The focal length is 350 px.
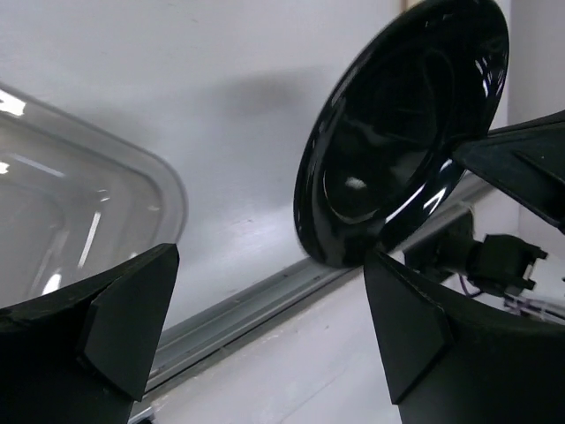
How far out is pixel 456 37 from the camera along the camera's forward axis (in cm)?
16.7

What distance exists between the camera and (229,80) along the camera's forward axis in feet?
1.136

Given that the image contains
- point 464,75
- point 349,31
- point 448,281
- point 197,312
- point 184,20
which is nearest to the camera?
point 464,75

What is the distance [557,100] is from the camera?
0.639 m

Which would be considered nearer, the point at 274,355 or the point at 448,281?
the point at 274,355

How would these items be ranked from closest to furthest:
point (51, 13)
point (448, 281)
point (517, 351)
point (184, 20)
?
point (517, 351) → point (51, 13) → point (184, 20) → point (448, 281)

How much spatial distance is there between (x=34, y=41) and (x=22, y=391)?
285 millimetres

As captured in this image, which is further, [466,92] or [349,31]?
[349,31]

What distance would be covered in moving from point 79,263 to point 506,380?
32.2 centimetres

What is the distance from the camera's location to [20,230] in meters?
0.271

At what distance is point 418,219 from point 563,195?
8.8 cm

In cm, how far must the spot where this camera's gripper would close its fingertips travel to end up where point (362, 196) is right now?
9.0

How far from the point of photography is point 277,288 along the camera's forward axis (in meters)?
0.432

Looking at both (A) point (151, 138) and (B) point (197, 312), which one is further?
(B) point (197, 312)

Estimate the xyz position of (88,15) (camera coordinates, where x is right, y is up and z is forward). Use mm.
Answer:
(-153, 158, 271)

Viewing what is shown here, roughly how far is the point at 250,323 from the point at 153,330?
309 millimetres

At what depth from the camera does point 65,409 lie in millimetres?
78

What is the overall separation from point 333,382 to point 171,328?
28.3cm

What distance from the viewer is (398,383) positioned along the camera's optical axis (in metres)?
0.104

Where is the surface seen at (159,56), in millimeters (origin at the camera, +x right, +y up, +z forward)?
(-109, 141, 305)

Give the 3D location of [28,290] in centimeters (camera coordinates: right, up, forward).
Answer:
(-20.8, -6.1, 28.1)

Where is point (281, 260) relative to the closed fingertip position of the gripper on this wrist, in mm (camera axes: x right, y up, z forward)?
(4, -38, 275)

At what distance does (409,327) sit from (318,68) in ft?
1.209

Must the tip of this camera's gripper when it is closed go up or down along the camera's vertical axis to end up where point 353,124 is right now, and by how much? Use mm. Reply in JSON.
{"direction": "up", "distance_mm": 64}

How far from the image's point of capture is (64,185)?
0.281 m

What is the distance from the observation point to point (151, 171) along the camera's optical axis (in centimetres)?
23.7

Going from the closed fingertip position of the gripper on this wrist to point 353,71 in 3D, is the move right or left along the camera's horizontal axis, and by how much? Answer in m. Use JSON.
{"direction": "right", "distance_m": 0.033}
